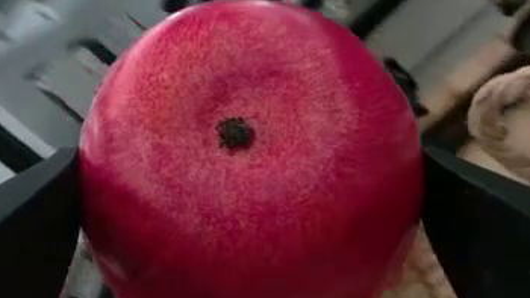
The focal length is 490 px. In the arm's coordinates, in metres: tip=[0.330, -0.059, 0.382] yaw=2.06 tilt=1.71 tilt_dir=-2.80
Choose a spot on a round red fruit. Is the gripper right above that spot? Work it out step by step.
Round red fruit: at (250, 170)
Spot straight below the gripper: (257, 165)
Error right in the image ≈ 0.003 m
Error up in the image ≈ -0.023 m
Image right, in the arm's axes = (cos(yaw), sin(yaw)) = (cos(2.06), sin(2.06)) = (-0.470, 0.883)
Image up, in the arm's axes = (-sin(yaw), cos(yaw)) = (-0.883, -0.470)
Move = error right * image right + error up * image up = 0.003 * (-0.470, 0.883) + (-0.023) * (-0.883, -0.470) = (0.019, 0.013) m
Goal = tip + move = (0.330, -0.059) + (0.019, 0.013) = (0.349, -0.046) m
Length of the move = sqrt(0.019^2 + 0.013^2) = 0.023 m
Lined up (within 0.02 m)? 0.023 >= 0.02, so no
